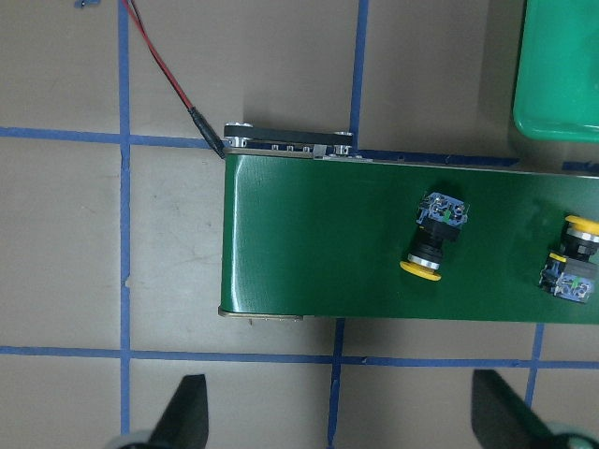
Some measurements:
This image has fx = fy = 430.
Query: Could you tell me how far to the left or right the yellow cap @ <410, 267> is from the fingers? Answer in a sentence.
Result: To line the gripper up with the yellow cap @ <410, 267>, it needs to move 86 mm right.
